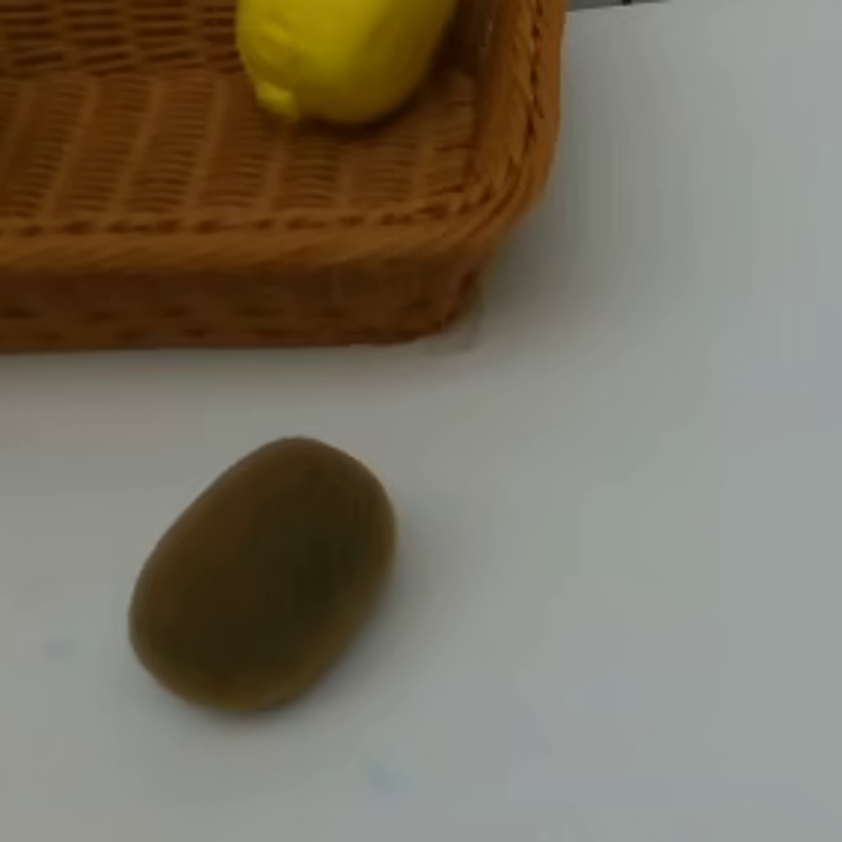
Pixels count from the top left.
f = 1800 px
Prompt: I'd like to know the width of the kiwi. Report lengths in centimeters.
Response: 7.8 cm.

